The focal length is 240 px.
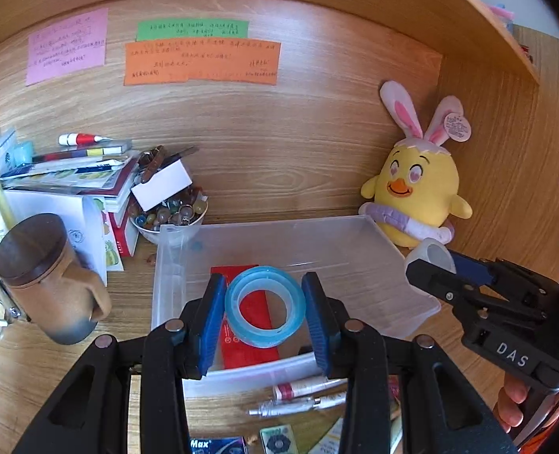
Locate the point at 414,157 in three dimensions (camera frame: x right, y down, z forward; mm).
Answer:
(208, -103, 320)

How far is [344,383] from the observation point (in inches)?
7.73

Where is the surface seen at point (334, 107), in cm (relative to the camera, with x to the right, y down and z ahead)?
(8.8, -18.3, 34.0)

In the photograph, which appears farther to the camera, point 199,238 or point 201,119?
point 201,119

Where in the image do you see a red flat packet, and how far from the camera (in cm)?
(246, 356), 20.4 cm

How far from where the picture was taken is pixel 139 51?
0.212 m

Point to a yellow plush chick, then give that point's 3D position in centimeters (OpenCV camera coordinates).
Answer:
(415, 196), at (20.2, -4.3, 31.9)

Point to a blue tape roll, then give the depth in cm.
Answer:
[264,307], 24.4 cm

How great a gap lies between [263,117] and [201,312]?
305 millimetres

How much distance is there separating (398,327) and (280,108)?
0.310 m

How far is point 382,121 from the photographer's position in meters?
0.371

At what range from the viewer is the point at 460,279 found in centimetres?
11.6

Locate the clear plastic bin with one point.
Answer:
(399, 255)

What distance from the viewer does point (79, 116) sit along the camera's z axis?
22.9 centimetres

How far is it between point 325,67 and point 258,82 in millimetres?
103

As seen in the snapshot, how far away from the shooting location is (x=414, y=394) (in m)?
0.052

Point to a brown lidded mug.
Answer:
(47, 275)

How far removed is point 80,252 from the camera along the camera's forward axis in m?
0.189

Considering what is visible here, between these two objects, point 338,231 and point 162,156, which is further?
point 338,231

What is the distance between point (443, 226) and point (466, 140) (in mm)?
162

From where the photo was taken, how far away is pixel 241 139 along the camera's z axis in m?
0.334
